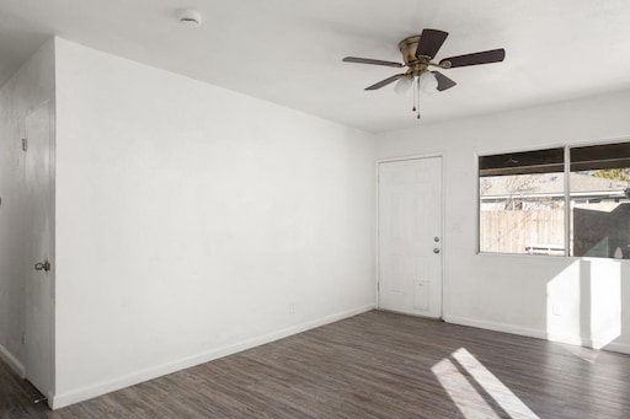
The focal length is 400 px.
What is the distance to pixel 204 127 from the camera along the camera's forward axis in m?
3.82

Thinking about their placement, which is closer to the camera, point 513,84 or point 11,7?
point 11,7

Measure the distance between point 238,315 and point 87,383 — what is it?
1.42 m

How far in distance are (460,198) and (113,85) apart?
3.98m

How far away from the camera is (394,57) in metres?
3.20

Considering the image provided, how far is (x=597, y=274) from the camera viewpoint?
4.04 metres

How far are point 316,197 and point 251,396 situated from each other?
2632 millimetres

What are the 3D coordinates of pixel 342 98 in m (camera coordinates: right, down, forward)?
(0.30, -1.18, 4.31)

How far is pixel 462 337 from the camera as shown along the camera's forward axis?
174 inches

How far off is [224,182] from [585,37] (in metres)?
3.18

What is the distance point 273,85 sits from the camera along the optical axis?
390 cm

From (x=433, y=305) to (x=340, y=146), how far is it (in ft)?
8.09

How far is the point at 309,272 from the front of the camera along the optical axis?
16.0 feet

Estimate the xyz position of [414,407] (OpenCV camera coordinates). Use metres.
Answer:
(0.70, 1.41, 2.77)

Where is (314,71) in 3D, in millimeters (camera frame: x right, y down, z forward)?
(-3, -1202, 3543)

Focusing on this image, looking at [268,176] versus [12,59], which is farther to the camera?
[268,176]

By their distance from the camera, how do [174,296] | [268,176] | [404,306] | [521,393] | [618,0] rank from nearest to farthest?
[618,0] → [521,393] → [174,296] → [268,176] → [404,306]

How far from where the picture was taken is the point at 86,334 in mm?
2989

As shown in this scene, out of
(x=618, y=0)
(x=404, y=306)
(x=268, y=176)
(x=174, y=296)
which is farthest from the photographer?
(x=404, y=306)

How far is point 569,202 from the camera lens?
4308 mm

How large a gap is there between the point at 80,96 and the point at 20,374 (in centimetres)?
238

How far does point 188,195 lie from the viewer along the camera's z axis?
3.67 metres

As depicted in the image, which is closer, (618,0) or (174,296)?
(618,0)
